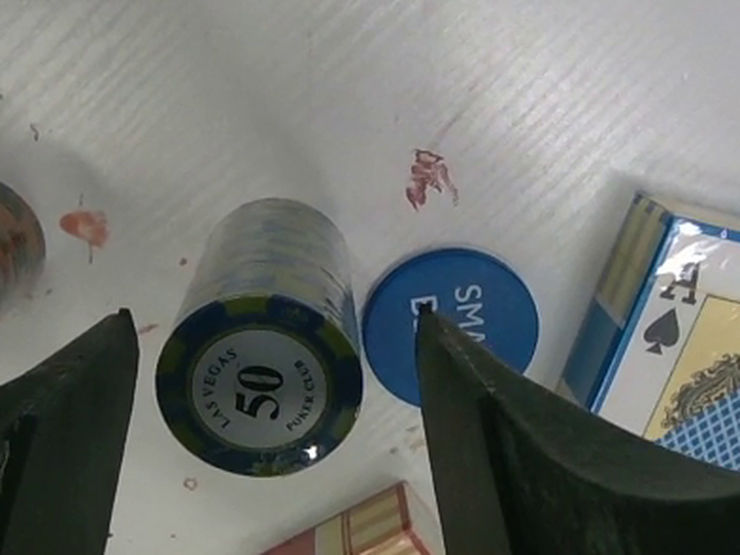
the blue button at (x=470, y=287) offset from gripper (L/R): 52 mm to the right.
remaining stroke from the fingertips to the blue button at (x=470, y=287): 37 mm.
